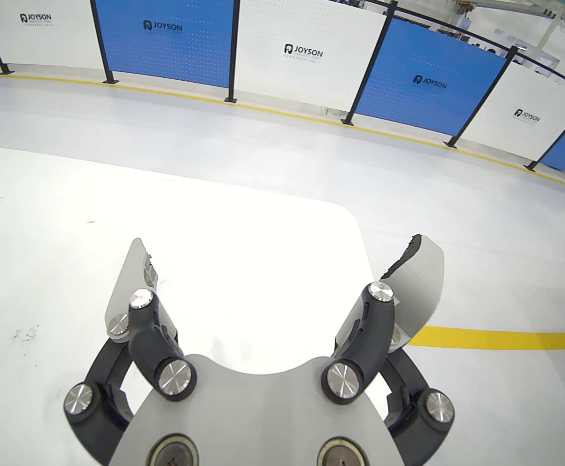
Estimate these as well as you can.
please estimate depth for pixel <264, 39>
Measure in cm. Reply in plain English.
Answer:
Maybe 204 centimeters.
please estimate depth for pixel <177, 239>
Measure in cm. Reply in plain English.
Answer:
Maybe 32 centimeters.
please estimate depth for pixel <383, 55>
Measure in cm. Reply in plain English.
Answer:
Maybe 216 centimeters.
please estimate depth for pixel <477, 143>
Measure in cm. Reply in plain English.
Answer:
Maybe 289 centimeters.
please estimate depth for pixel <144, 19>
Measure in cm. Reply in plain English.
Answer:
Maybe 187 centimeters.
please estimate depth for pixel <34, 236>
Measure in cm. Reply in plain English.
Answer:
Maybe 28 centimeters.
What's the camera depth reading for pixel <454, 342>? Measure in cm. Reply in plain English.
Answer:
112 centimeters, roughly.
